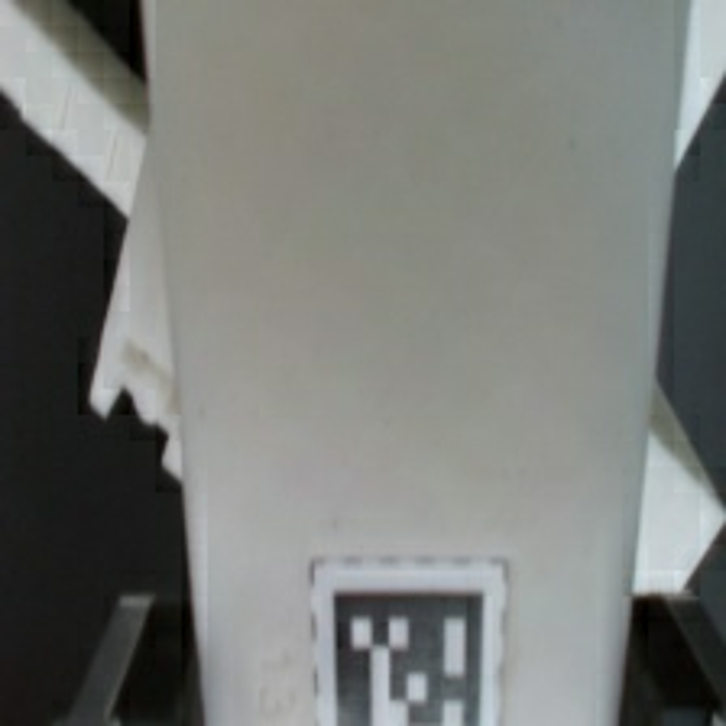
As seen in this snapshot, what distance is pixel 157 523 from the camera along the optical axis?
11.05 inches

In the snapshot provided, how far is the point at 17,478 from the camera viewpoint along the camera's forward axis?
0.275 m

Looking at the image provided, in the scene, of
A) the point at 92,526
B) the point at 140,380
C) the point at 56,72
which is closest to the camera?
the point at 140,380

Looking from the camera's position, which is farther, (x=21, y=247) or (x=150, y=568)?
(x=150, y=568)

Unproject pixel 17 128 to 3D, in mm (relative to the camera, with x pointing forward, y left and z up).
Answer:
(231, 158, 58)

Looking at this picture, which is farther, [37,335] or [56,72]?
[37,335]

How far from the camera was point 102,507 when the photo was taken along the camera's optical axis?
0.280 meters

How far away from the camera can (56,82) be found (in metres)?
0.199

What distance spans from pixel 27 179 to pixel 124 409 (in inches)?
2.93

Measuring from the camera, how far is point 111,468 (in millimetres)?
274

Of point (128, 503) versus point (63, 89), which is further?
point (128, 503)

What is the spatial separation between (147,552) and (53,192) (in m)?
0.117

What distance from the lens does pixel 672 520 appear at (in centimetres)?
11.4

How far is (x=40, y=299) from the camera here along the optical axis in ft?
0.815

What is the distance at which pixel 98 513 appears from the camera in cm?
28.1

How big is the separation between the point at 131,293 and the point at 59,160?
160 millimetres

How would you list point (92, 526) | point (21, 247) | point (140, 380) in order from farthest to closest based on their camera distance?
point (92, 526), point (21, 247), point (140, 380)

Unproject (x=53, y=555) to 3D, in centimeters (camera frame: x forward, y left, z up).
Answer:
(28.7, 17.6, -6.3)

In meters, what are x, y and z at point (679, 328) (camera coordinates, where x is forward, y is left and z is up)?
(0.235, -0.142, 0.007)

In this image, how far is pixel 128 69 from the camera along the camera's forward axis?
0.218 metres

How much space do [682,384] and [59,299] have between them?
0.978 ft

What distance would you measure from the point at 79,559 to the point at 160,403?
218 millimetres

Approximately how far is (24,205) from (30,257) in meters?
0.014
